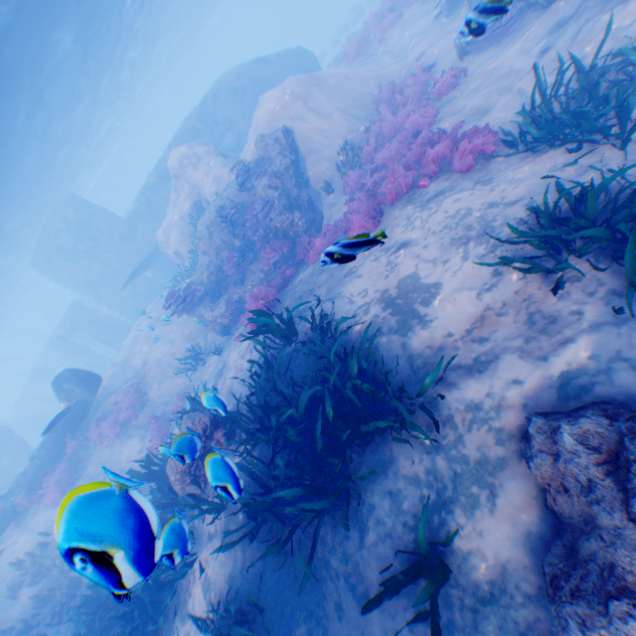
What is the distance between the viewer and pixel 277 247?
11.5 meters

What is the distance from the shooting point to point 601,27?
7.18 metres

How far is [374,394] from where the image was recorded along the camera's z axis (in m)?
5.23

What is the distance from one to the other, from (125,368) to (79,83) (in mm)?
19970

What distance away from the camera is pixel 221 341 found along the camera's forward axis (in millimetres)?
14586

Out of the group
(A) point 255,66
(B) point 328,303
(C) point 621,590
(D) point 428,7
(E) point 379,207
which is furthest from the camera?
(A) point 255,66

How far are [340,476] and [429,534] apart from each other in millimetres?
1508

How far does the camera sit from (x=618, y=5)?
23.2 feet

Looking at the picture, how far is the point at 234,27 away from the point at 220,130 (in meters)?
70.4

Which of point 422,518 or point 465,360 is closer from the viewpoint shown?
point 422,518

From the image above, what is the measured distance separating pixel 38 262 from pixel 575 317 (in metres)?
40.3

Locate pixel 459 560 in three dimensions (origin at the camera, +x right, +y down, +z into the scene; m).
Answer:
(1.79, 3.07, 4.02)

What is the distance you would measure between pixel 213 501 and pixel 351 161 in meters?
12.4

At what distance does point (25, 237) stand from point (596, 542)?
4460 cm

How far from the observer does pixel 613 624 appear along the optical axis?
2514 mm

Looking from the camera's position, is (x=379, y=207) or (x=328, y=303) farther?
(x=379, y=207)

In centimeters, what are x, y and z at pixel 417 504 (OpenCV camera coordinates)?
(141, 263, 450)

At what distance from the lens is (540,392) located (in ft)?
13.6

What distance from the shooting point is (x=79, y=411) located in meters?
14.9

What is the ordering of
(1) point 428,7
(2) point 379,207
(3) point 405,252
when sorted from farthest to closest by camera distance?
1. (1) point 428,7
2. (2) point 379,207
3. (3) point 405,252

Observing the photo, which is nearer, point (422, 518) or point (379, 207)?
point (422, 518)

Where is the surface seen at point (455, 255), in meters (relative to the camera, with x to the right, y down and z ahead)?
(2.71, -1.22, 6.25)

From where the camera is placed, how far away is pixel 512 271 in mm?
5293
